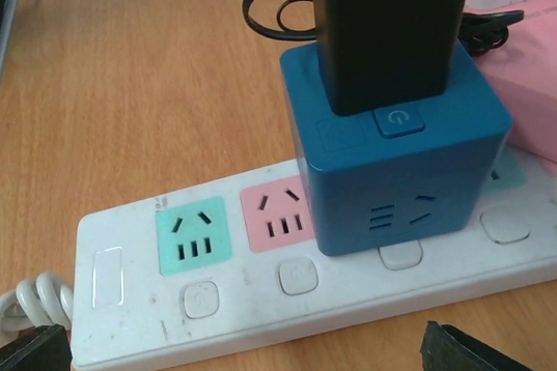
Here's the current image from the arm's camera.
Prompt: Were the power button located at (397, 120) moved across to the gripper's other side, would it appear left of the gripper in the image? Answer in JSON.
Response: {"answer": "yes"}

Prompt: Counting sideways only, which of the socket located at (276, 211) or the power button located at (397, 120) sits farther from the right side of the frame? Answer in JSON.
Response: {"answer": "the socket"}

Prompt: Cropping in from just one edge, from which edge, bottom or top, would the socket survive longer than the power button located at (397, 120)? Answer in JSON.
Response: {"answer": "top"}

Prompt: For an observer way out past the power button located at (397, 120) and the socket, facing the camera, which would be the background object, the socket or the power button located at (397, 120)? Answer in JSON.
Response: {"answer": "the power button"}

